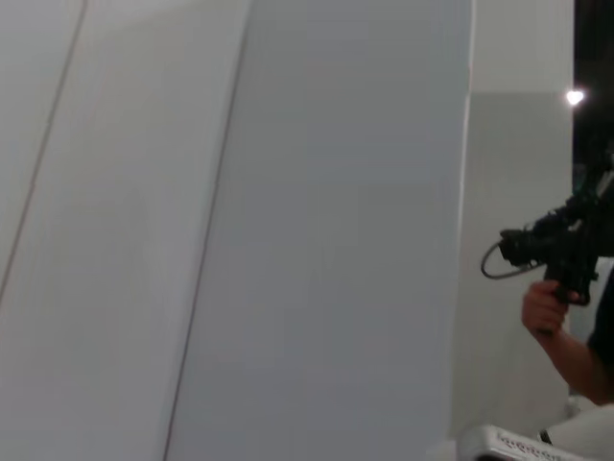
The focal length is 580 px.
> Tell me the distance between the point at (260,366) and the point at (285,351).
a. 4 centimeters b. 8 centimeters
a. 4 centimeters
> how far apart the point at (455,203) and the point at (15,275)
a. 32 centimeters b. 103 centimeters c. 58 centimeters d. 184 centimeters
c. 58 centimeters
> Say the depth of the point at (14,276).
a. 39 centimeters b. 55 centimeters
b. 55 centimeters
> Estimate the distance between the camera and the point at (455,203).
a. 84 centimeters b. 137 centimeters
a. 84 centimeters
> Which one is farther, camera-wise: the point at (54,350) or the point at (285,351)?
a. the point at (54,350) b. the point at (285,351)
b. the point at (285,351)
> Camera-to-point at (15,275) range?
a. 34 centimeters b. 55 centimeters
b. 55 centimeters
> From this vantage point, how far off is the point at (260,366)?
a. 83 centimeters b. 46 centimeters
a. 83 centimeters
